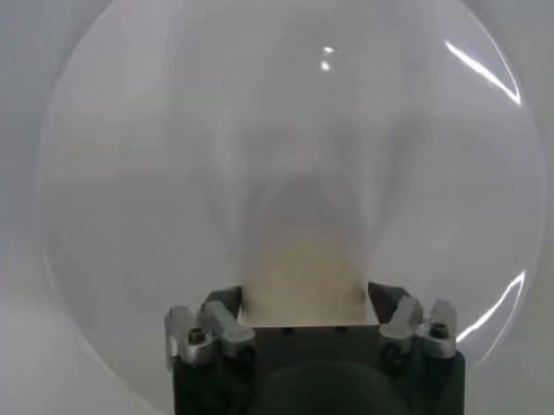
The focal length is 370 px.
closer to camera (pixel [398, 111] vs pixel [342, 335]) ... Pixel [342, 335]
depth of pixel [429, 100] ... 10.1 inches
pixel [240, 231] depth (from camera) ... 9.8 inches
